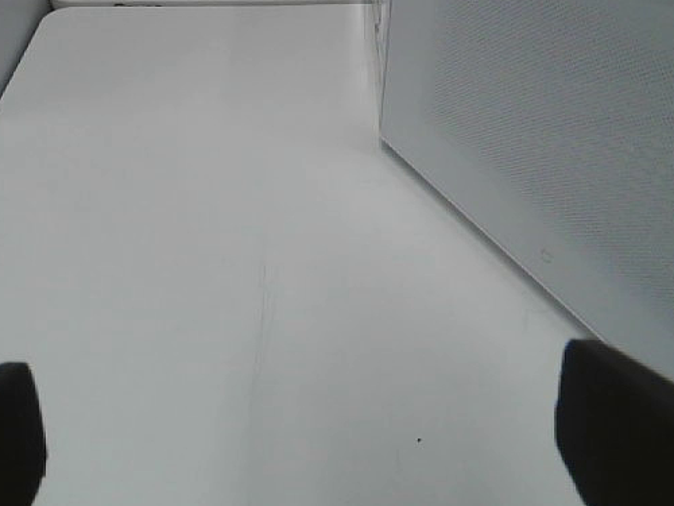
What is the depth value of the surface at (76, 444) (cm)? Around 38.9 cm.
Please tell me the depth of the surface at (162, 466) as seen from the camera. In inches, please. Roughly 15.0 in from the viewpoint.
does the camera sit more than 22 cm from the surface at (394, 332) yes
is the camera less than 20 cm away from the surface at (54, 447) no
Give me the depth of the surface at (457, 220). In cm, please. Depth: 50.6 cm.
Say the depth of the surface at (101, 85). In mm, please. Close to 613 mm.
